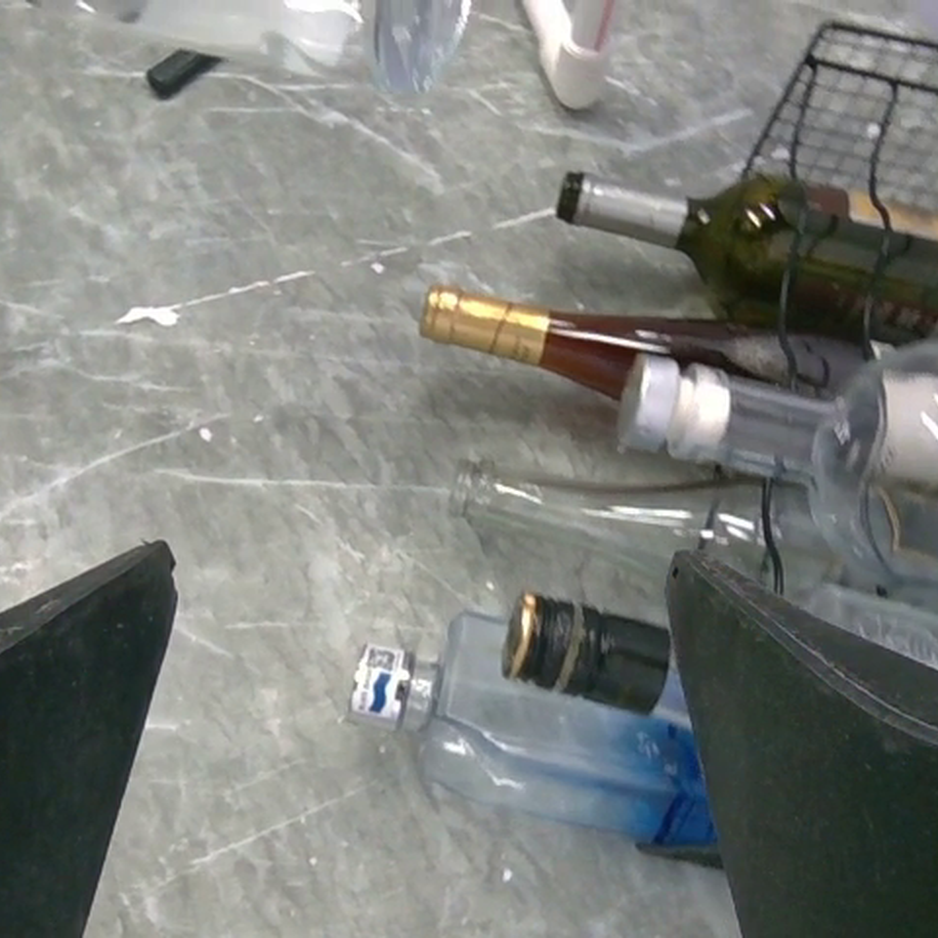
Relative to the gripper, is the silver cap located at x=653, y=376 on the left? Reply YES or NO.
=> NO
how far the gold cap located at x=469, y=321 from gripper fingers
[inches]
=> 11.4
How far away along the pointing direction is the silver cap located at x=653, y=376 from the gripper fingertips? [inches]
=> 5.2
